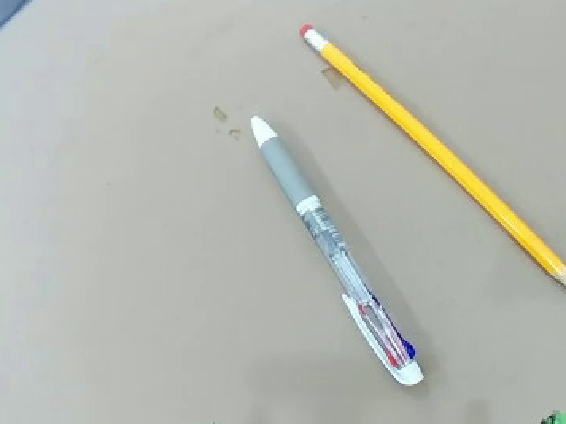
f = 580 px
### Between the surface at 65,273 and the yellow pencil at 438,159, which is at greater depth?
I'd go with the surface at 65,273.

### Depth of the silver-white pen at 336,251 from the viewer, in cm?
The silver-white pen at 336,251 sits about 24.5cm away.

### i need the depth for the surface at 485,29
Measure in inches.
Looks like 10.1in.

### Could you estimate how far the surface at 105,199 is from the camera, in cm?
That's 29.4cm.

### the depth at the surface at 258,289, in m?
0.259m.

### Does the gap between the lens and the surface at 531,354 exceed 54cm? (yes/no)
No

